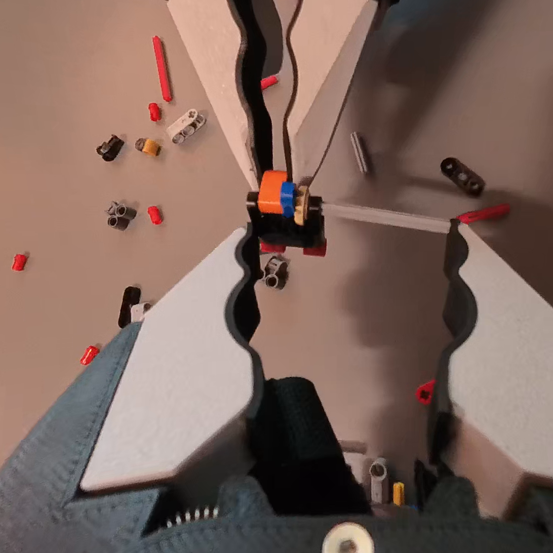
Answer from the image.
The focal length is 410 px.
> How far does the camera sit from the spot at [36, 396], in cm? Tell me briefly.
I'd estimate 26.7 cm.
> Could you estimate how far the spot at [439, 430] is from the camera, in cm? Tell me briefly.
Looks like 7.1 cm.
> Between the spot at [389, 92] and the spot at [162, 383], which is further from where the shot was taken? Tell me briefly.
My answer is the spot at [389, 92].
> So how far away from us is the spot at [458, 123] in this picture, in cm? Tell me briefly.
Somewhere near 18.3 cm.
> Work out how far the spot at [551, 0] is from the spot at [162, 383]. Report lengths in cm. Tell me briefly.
approx 23.6 cm
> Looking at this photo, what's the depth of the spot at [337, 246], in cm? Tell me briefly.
The depth is 20.1 cm.
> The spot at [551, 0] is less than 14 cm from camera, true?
no
